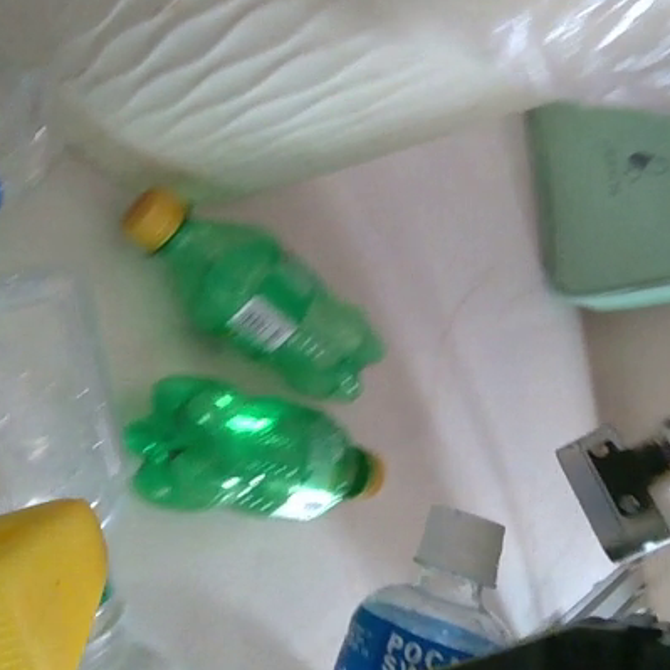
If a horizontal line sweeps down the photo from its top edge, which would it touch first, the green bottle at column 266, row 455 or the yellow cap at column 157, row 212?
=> the yellow cap
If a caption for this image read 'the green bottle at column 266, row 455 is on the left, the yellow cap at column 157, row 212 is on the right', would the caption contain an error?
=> yes
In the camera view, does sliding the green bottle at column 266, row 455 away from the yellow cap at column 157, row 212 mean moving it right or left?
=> right
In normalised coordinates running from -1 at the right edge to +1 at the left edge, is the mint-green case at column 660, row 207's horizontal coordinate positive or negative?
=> negative
